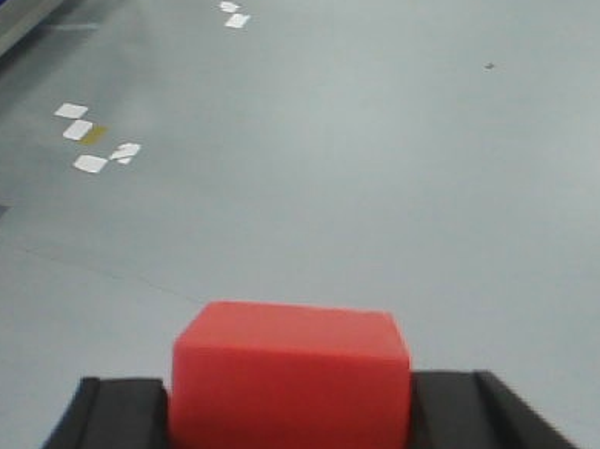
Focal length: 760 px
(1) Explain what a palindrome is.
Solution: A palindrome is a word or phrase that reads the same forwards and backwards.
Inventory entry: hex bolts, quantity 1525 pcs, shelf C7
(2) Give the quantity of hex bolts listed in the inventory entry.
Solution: 1525 pcs
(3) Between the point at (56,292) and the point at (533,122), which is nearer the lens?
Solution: point at (56,292)
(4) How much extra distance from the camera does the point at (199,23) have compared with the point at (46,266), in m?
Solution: 0.57
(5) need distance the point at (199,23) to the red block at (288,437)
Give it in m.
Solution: 1.96
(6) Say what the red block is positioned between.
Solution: two black gripper fingers
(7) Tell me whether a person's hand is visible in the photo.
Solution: No, there is no hand in view.
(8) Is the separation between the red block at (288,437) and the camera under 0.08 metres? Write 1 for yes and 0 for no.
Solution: 0
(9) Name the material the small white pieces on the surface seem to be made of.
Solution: paper or thin plastic
